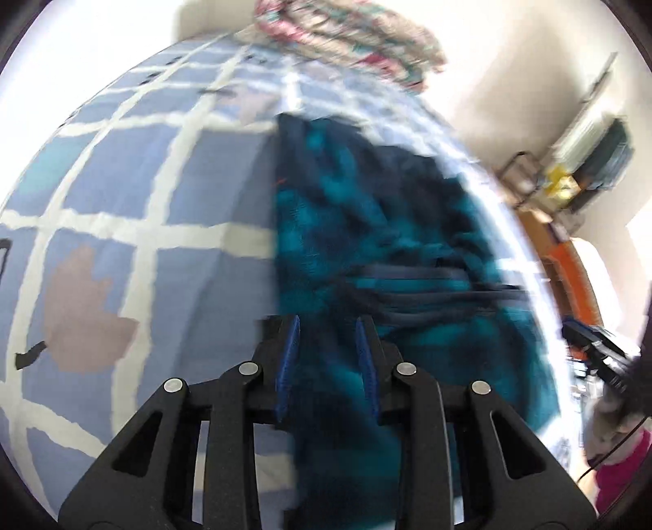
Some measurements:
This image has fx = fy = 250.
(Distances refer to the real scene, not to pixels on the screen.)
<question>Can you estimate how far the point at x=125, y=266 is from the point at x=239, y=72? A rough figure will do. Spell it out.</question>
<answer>Four hundred ninety-eight millimetres</answer>
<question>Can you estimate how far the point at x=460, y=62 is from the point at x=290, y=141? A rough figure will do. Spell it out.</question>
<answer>One thousand five hundred forty-nine millimetres</answer>
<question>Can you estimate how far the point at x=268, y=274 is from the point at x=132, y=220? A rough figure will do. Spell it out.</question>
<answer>One hundred forty-five millimetres</answer>
